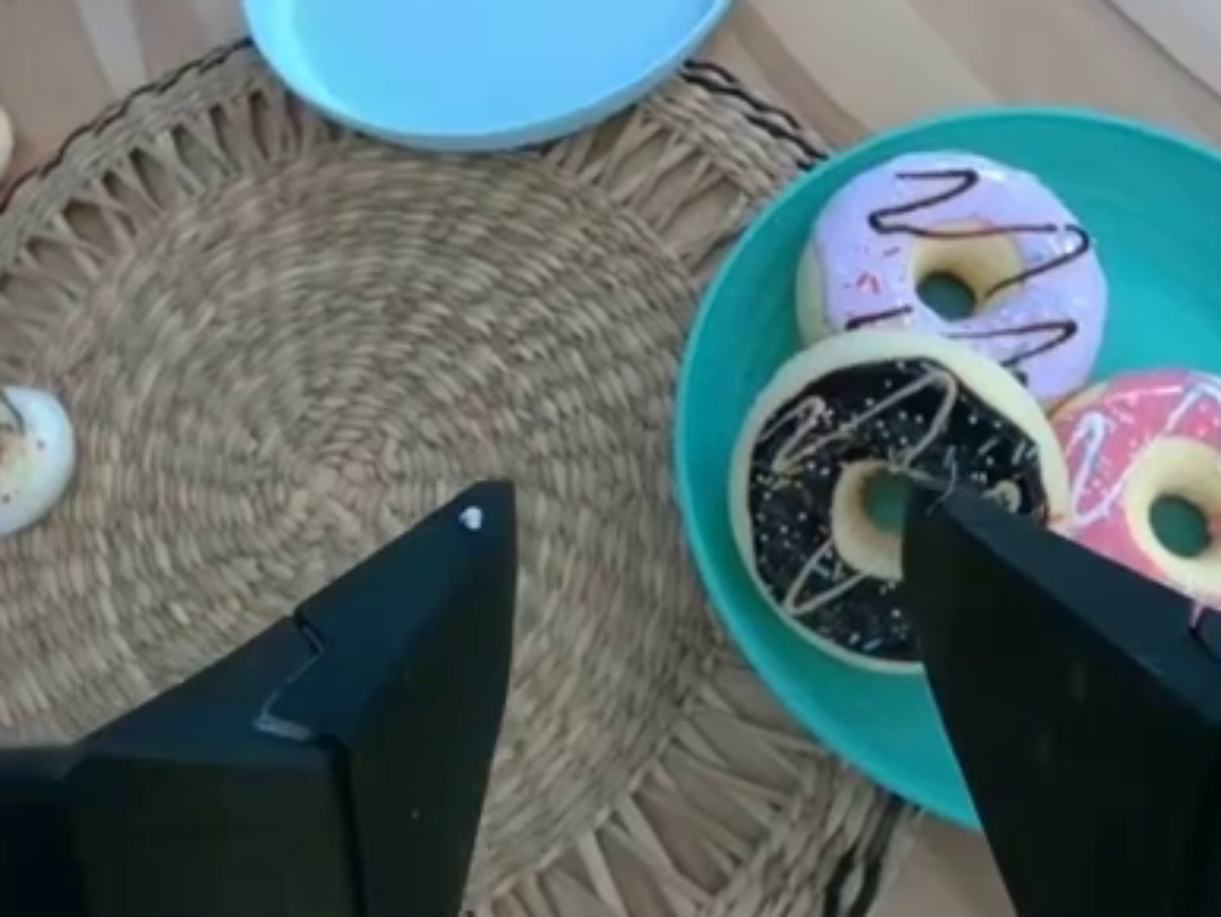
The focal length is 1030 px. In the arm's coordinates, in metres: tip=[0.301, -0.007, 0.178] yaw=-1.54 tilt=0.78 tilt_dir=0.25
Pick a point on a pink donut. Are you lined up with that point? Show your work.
Pink donut: at (1200, 507)
Spot straight below the gripper: (809, 684)
Gap right in the image ≈ 0.101 m
Gap up in the image ≈ 0.043 m
Image right, in the arm's axes = (cos(yaw), sin(yaw)) = (cos(-1.54), sin(-1.54)) = (0.031, -1.000)
Image up, in the arm's axes = (-sin(yaw), cos(yaw)) = (1.000, 0.031)
Move = gap right × image right + gap up × image up = 0.101 × (0.031, -1.000) + 0.043 × (1.000, 0.031) = (0.046, -0.100) m
Goal = tip + move = (0.301, -0.007) + (0.046, -0.100) = (0.347, -0.107) m
Distance to move = √(0.046² + (-0.100)²) = 0.110 m
Lined up (within 0.02 m)? 0.110 ≥ 0.02, so no
